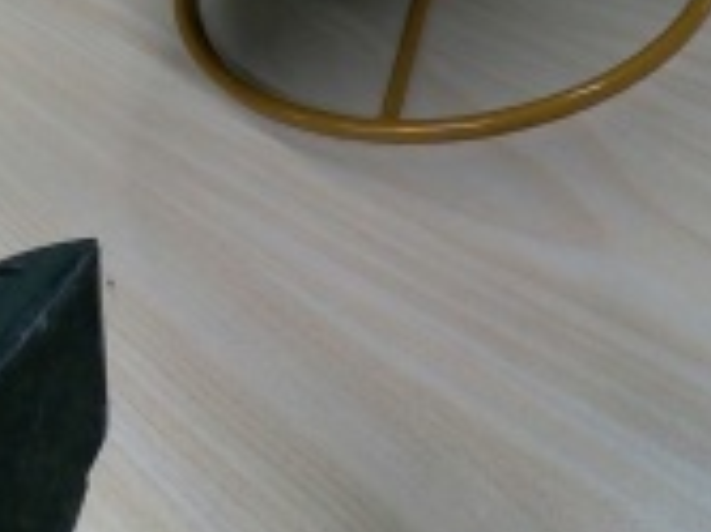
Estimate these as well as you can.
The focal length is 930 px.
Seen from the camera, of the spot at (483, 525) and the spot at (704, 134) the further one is the spot at (704, 134).
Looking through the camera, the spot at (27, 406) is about 7.3 cm away.
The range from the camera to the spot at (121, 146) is 24.2 cm.
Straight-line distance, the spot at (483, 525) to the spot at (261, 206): 9.3 cm.
